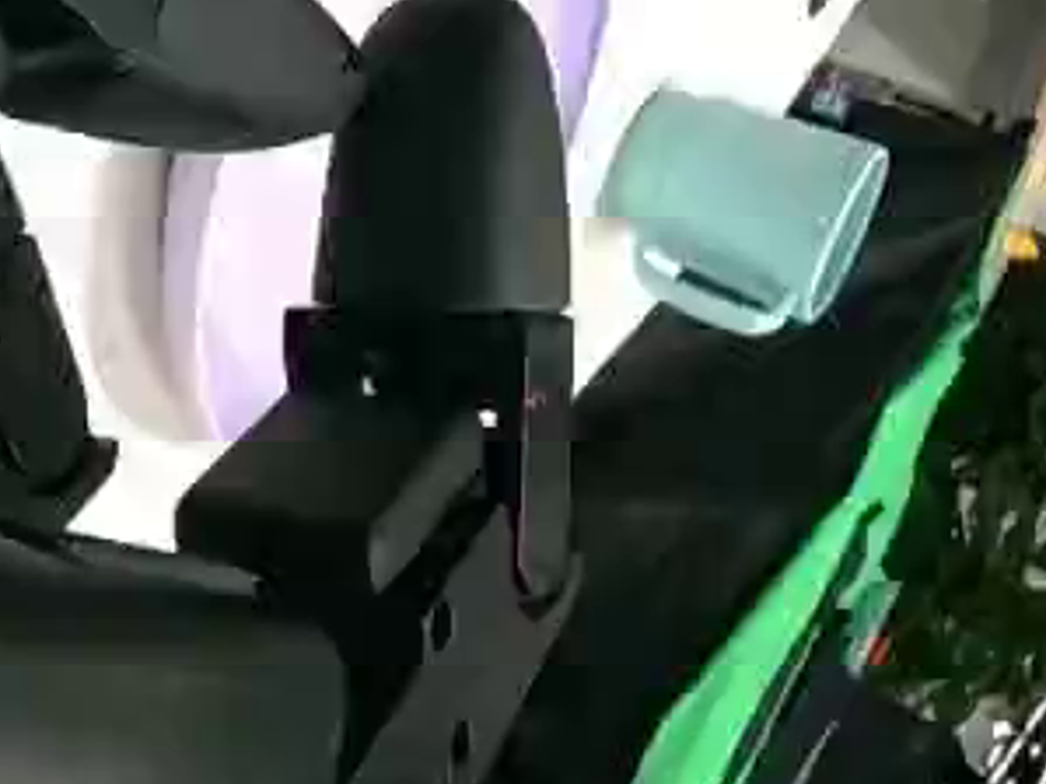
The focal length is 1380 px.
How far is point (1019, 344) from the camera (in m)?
4.182
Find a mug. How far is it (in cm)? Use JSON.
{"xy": [750, 204], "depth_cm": 55.5}
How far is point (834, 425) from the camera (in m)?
1.032
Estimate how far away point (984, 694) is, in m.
4.443
